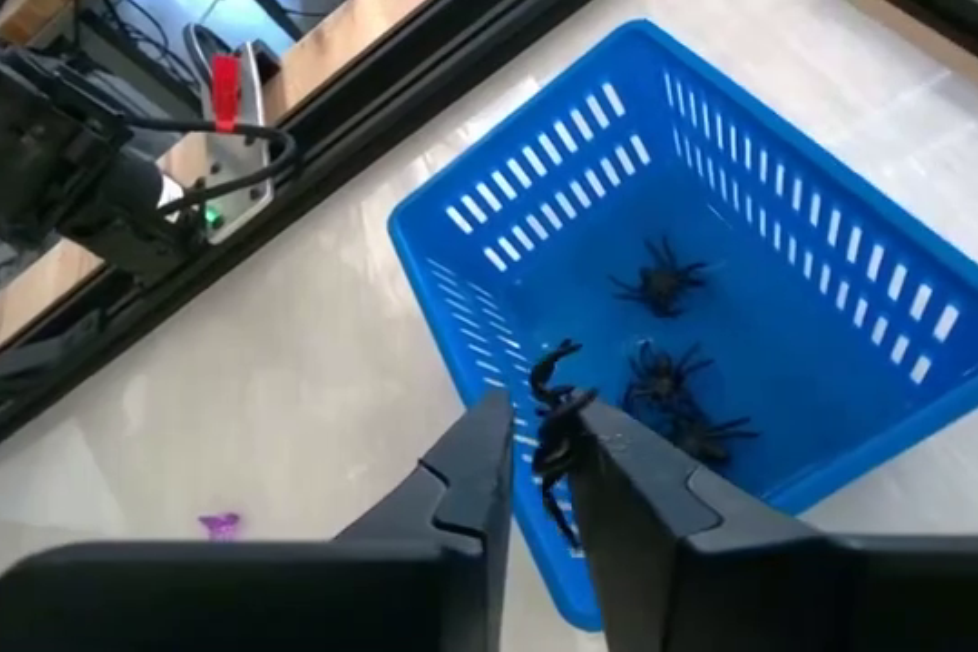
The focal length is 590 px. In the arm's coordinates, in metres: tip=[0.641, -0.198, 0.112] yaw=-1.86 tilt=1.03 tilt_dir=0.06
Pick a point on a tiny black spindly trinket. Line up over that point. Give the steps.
Tiny black spindly trinket: at (565, 427)
Spot straight below the gripper: (684, 534)
Error right in the image ≈ 0.002 m
Error up in the image ≈ -0.001 m
Image right, in the arm's axes = (cos(yaw), sin(yaw)) = (cos(-1.86), sin(-1.86)) = (-0.285, -0.958)
Image up, in the arm's axes = (-sin(yaw), cos(yaw)) = (0.958, -0.285)
Move = error right · image right + error up · image up = 0.002 · (-0.285, -0.958) + (-0.001) · (0.958, -0.285) = (-0.002, -0.002) m
New position = tip + move = (0.641, -0.198) + (-0.002, -0.002) = (0.639, -0.200) m
Distance to move = √((-0.002)² + (-0.002)²) = 0.003 m
Lined up before the move (within 0.02 m)? 0.003 < 0.02, so yes
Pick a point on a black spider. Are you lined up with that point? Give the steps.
Black spider: at (666, 280)
Spot straight below the gripper: (684, 534)
Error right in the image ≈ 0.010 m (as if seen from straight overhead; perspective puts the point's pixel left of the landing spot)
Error up in the image ≈ 0.084 m
Image right, in the arm's axes = (cos(yaw), sin(yaw)) = (cos(-1.86), sin(-1.86)) = (-0.285, -0.958)
Image up, in the arm's axes = (-sin(yaw), cos(yaw)) = (0.958, -0.285)
Move = error right · image right + error up · image up = 0.010 · (-0.285, -0.958) + 0.084 · (0.958, -0.285) = (0.078, -0.034) m
New position = tip + move = (0.641, -0.198) + (0.078, -0.034) = (0.719, -0.232) m
Distance to move = √(0.078² + (-0.034)²) = 0.085 m
Lined up (within 0.02 m)? 0.085 ≥ 0.02, so no
